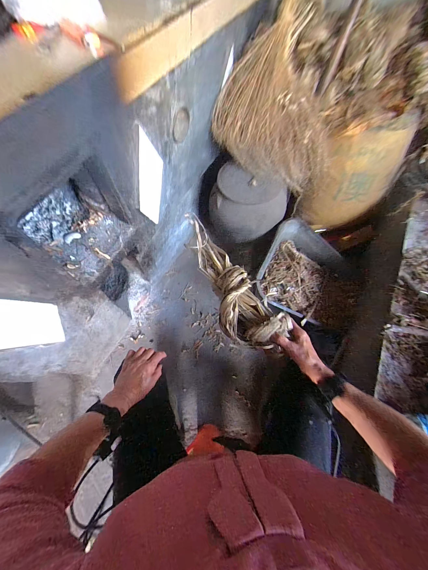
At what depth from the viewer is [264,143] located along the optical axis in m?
0.813

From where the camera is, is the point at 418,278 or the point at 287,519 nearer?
the point at 287,519

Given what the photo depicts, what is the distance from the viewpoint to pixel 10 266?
0.405 m

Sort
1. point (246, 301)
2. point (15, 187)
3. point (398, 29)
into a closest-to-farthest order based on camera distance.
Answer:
point (15, 187), point (246, 301), point (398, 29)

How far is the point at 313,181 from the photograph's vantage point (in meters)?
0.970

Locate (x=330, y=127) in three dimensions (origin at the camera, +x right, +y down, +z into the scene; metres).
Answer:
(0.447, -0.605, 0.886)

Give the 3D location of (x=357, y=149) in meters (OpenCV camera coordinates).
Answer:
(0.556, -0.522, 0.893)

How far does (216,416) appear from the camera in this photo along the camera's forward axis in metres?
0.871

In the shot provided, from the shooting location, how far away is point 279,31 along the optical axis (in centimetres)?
71.9

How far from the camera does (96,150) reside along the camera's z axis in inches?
17.37

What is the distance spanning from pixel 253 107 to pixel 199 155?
229 millimetres

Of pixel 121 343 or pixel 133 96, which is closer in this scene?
pixel 133 96

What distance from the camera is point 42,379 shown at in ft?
2.907

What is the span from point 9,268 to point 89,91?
0.322 meters

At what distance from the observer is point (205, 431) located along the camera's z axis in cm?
84.4

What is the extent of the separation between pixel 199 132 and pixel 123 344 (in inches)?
33.65

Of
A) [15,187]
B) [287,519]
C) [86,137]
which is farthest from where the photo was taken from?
[86,137]

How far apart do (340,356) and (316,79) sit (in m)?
1.045

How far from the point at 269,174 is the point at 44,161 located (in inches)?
29.04

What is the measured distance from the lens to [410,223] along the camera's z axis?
2.992 ft

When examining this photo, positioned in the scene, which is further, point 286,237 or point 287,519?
point 286,237

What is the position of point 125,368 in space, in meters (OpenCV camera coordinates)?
(-0.206, 0.195, 0.540)

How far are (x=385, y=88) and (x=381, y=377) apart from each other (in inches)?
38.64
